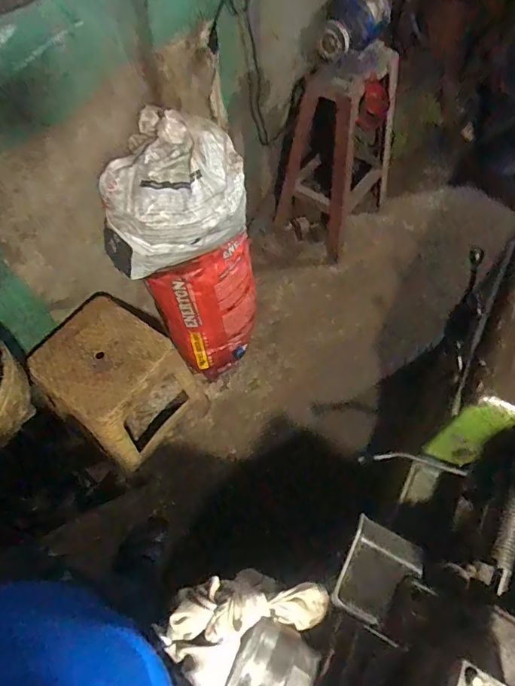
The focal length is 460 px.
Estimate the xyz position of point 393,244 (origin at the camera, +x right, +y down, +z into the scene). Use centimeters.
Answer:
(59.7, -43.5, 200.8)

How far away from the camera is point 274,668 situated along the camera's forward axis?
0.538 m

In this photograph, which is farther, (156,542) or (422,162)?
(422,162)

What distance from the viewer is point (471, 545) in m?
0.940

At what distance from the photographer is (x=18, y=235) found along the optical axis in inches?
42.87

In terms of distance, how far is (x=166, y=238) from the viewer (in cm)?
118.0

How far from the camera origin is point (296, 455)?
156.3 centimetres

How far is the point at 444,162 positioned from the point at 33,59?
1.851m

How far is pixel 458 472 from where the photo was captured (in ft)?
3.300

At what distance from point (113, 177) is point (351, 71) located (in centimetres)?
79.6

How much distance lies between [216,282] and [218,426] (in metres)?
0.558

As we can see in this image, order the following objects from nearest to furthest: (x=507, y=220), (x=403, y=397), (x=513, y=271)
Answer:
1. (x=513, y=271)
2. (x=403, y=397)
3. (x=507, y=220)

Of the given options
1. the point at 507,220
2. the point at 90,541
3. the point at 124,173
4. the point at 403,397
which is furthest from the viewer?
the point at 507,220

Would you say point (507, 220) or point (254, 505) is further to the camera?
point (507, 220)

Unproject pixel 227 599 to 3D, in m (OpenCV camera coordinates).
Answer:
(-0.037, 0.317, 0.564)

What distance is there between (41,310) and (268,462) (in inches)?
34.28

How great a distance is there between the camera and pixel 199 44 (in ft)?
3.772

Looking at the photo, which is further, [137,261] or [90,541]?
[90,541]

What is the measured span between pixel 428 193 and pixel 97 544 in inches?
78.87

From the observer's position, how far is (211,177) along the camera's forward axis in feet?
3.830

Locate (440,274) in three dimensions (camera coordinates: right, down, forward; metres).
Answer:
(0.808, -0.304, 2.015)

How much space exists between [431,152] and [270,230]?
2.793 ft

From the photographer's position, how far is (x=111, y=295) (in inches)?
58.27
